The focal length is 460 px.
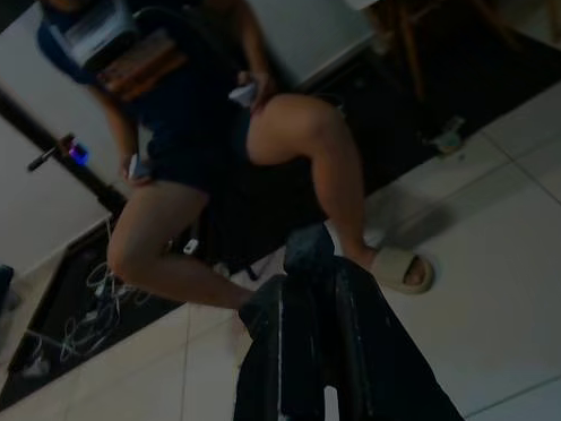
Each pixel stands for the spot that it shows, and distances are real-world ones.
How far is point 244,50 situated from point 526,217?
0.756 m

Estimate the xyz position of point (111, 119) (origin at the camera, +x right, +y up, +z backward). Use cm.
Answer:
(-44.2, 23.8, -120.4)

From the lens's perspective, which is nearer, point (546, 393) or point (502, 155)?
point (546, 393)

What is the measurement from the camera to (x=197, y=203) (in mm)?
1152

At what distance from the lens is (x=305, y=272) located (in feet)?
0.322

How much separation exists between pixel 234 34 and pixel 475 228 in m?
0.744

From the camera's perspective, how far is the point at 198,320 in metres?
1.464

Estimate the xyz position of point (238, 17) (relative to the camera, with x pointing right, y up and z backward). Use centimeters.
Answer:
(-10.3, 46.8, -111.5)

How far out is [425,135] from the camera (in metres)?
1.271

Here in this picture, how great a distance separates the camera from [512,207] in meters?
1.062

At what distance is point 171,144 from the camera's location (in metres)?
1.138

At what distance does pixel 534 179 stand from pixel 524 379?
0.494m

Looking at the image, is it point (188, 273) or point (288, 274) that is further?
point (188, 273)

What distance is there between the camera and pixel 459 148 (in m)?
1.291

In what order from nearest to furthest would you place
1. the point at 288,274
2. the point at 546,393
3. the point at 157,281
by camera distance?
the point at 288,274, the point at 546,393, the point at 157,281

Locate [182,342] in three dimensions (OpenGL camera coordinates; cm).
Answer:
(-30.7, -41.2, -143.9)

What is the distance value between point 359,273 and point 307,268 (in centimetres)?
1.2

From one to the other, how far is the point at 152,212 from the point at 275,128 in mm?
351

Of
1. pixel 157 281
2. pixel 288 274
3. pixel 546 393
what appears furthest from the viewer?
pixel 157 281

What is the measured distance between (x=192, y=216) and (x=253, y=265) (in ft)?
1.267

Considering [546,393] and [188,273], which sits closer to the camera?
[546,393]

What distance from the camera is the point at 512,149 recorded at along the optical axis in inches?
46.60

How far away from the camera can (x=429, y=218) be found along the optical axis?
1193 mm
